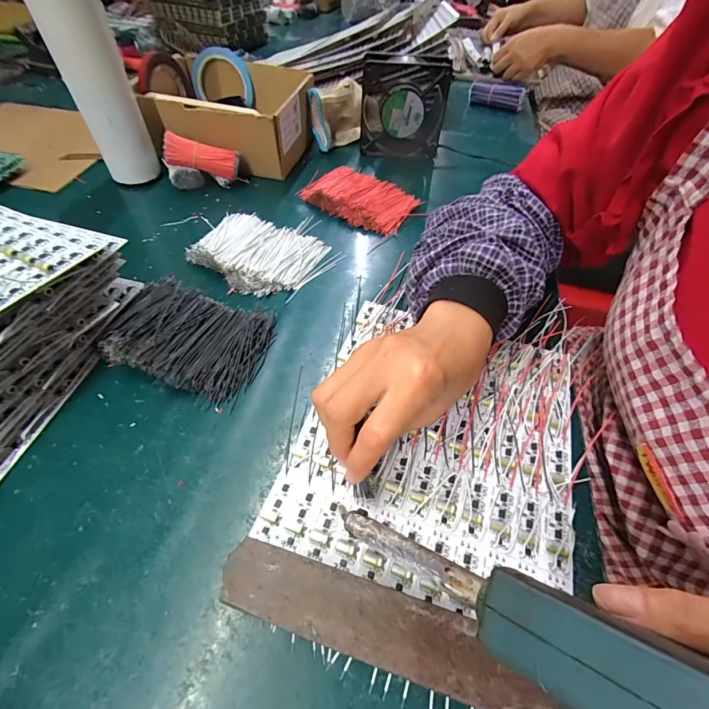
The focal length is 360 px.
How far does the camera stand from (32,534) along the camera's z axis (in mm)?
224

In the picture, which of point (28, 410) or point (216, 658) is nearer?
point (216, 658)

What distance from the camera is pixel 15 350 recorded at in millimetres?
251

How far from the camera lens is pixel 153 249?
0.405 meters

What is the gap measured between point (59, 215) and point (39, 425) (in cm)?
29.3

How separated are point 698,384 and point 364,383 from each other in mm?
166

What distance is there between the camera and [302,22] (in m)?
1.151

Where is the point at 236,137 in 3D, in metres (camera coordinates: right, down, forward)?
(-0.151, -0.279, 0.459)

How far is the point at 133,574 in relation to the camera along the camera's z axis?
21.4 cm

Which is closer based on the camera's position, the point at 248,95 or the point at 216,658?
the point at 216,658

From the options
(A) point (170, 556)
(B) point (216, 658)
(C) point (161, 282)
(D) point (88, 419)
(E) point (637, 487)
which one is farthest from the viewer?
(C) point (161, 282)

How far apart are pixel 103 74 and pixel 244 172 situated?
172 mm

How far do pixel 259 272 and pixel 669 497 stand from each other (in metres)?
0.358

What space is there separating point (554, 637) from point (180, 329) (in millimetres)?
312

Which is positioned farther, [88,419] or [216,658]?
[88,419]

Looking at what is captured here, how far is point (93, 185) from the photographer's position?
0.466m

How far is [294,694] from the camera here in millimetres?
183

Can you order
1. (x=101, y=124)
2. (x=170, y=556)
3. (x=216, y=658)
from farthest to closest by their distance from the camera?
(x=101, y=124) > (x=170, y=556) > (x=216, y=658)

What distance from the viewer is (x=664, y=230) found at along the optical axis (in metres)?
0.208

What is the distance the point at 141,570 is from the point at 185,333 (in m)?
0.178

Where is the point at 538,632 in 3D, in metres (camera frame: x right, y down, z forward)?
(0.060, 0.091, 0.117)

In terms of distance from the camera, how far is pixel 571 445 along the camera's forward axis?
0.890 feet

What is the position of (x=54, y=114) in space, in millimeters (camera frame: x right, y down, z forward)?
(-466, -372, 554)
